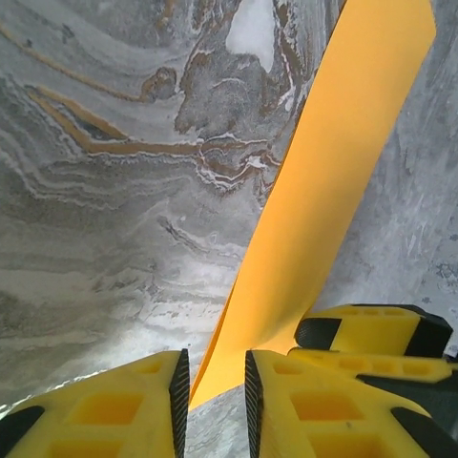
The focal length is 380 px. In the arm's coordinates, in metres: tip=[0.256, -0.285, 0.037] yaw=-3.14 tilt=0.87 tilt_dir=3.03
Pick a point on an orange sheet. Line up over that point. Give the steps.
Orange sheet: pixel (382, 38)
Spot straight below the gripper: (150, 323)
Error right in the picture ~ 0.128 m
Error up in the picture ~ 0.068 m
Picture right, in the arm's axes = (cos(yaw), sin(yaw)) = (cos(-3.14), sin(-3.14)) = (-1.000, -0.002)
Picture up, in the arm's axes = (-sin(yaw), cos(yaw)) = (0.002, -1.000)
Move = error right * picture right + error up * picture up = 0.128 * (-1.000, -0.002) + 0.068 * (0.002, -1.000) = (-0.128, -0.068) m
Goal = tip + move = (0.256, -0.285) + (-0.128, -0.068) = (0.128, -0.353) m
Distance to move = sqrt((-0.128)**2 + (-0.068)**2) = 0.145 m
Lined up to begin with (within 0.02 m)? 0.145 >= 0.02, so no
